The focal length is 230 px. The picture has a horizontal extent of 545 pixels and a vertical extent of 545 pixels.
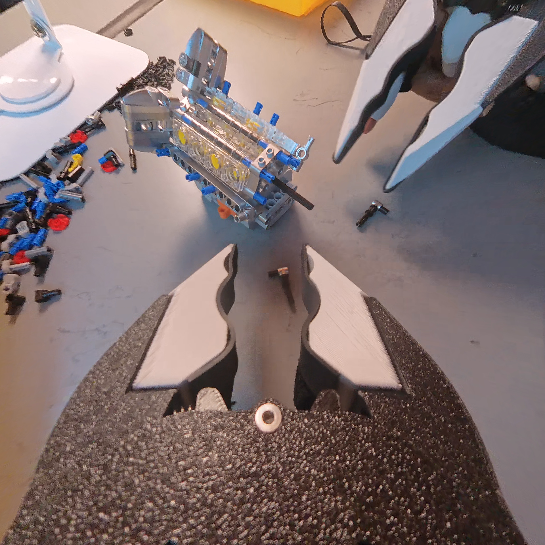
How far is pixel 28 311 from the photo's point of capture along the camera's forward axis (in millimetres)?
176

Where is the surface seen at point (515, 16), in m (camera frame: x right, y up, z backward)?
(0.133, 0.140, -0.125)

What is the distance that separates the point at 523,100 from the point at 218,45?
291 mm

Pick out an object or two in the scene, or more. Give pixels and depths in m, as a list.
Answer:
- yellow bin (287, 6): 0.306 m
- grey counter (123, 295): 0.180 m
- black axle (292, 196): 0.156 m
- brick-built engine block (224, 159): 0.148 m

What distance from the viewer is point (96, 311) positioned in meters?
0.176

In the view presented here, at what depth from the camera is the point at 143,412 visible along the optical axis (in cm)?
5.6

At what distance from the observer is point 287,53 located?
11.27 inches

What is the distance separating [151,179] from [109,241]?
7.1cm

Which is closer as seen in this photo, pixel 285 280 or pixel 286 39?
pixel 285 280

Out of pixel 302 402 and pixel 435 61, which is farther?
pixel 435 61

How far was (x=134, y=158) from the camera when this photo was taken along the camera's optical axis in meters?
0.225

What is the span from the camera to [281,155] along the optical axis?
0.145m

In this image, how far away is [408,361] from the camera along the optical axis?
0.227 ft

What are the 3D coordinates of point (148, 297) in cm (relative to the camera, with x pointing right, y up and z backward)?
(-9.8, -2.0, -18.0)

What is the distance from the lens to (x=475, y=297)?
0.582 ft

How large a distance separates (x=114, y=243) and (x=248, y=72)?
0.252 meters

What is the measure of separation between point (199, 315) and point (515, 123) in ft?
1.087

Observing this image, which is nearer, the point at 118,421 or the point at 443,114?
the point at 118,421
